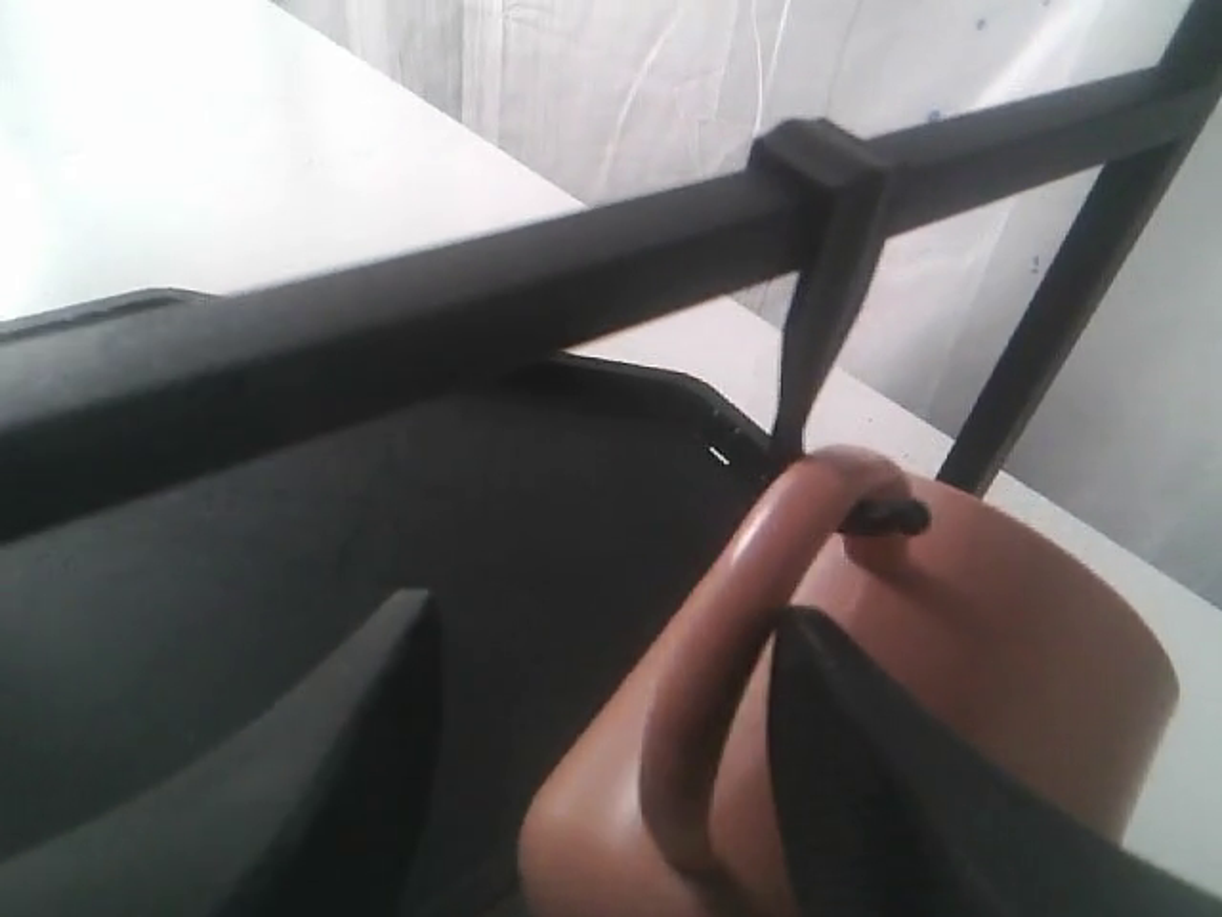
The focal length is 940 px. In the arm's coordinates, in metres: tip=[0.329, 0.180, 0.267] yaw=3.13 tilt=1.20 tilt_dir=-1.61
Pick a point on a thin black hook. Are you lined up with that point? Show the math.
Thin black hook: pixel (883, 511)
Spot straight below the gripper: below the image
Error right in the image: about 0.035 m
Error up in the image: about 0.016 m
Image right, in the arm's axes = (cos(yaw), sin(yaw)) = (cos(3.13), sin(3.13)) = (-1.000, 0.012)
Image up, in the arm's axes = (-sin(yaw), cos(yaw)) = (-0.012, -1.000)
Move = error right * image right + error up * image up = 0.035 * (-1.000, 0.012) + 0.016 * (-0.012, -1.000) = (-0.035, -0.016) m
Goal = tip + move = (0.329, 0.180) + (-0.035, -0.016) = (0.294, 0.164) m
Length of the move = sqrt((-0.035)^2 + (-0.016)^2) = 0.038 m
Lined up (within 0.02 m)? 0.038 >= 0.02, so no
